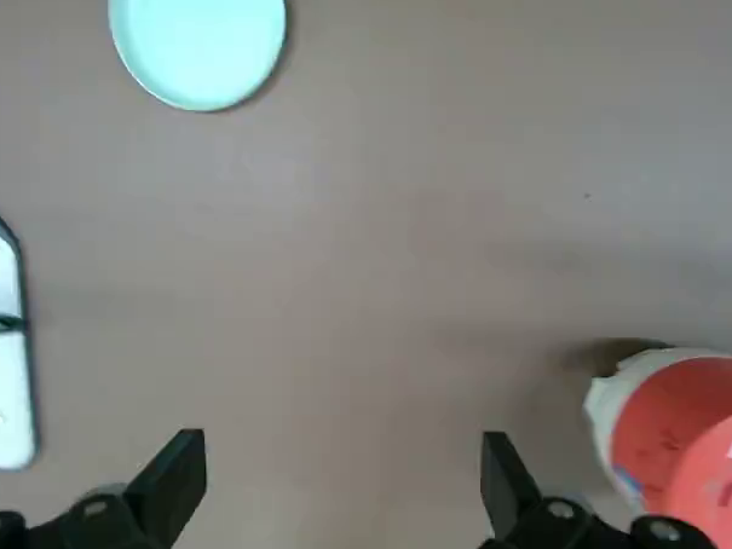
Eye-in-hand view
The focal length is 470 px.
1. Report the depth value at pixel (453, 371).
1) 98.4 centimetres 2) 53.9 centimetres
2
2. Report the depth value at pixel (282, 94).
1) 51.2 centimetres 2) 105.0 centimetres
1
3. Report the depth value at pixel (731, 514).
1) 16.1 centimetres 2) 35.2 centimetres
2
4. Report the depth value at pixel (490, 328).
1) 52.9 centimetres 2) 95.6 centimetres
1
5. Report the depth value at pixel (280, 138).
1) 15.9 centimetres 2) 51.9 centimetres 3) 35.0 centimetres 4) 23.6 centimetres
2
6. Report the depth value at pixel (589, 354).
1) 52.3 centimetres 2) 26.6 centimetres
1
